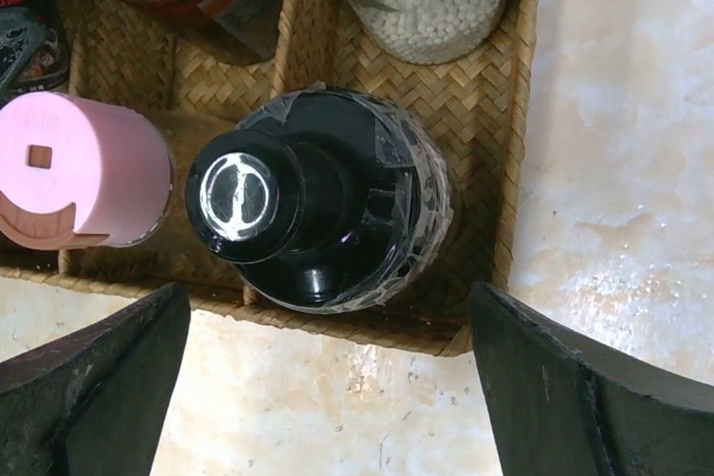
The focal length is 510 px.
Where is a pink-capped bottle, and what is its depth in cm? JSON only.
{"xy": [75, 172], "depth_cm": 14.3}
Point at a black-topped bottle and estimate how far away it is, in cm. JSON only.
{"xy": [313, 205], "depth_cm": 9.6}
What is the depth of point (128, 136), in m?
0.152
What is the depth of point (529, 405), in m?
0.104
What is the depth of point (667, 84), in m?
0.200
